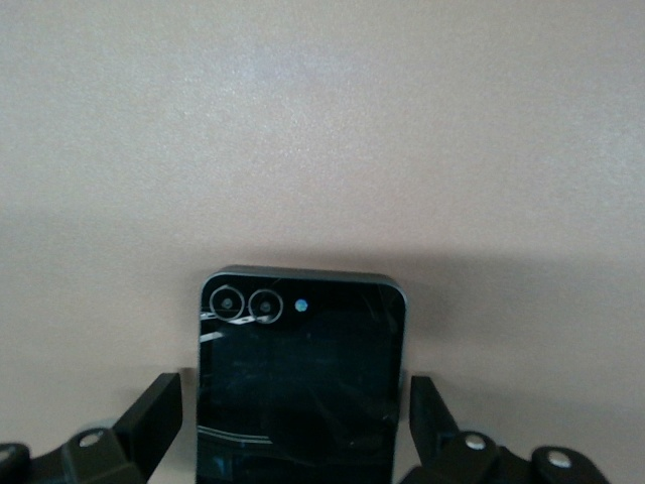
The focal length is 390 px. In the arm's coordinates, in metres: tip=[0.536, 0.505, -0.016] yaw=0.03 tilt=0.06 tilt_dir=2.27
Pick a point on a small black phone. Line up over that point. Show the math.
Small black phone: at (299, 372)
Going straight down, the gripper lands at: (299, 385)
Error right in the image ≈ 0.004 m
Error up in the image ≈ 0.017 m
Image right, in the arm's axes = (cos(yaw), sin(yaw)) = (cos(0.03), sin(0.03)) = (1.000, 0.030)
Image up, in the arm's axes = (-sin(yaw), cos(yaw)) = (-0.030, 1.000)
Move = error right × image right + error up × image up = 0.004 × (1.000, 0.030) + 0.017 × (-0.030, 1.000) = (0.003, 0.017) m
Target = tip + move = (0.536, 0.505) + (0.003, 0.017) = (0.539, 0.522) m
Length of the move = √(0.003² + 0.017²) = 0.017 m
Lined up before the move (within 0.02 m)? 0.017 < 0.02, so yes
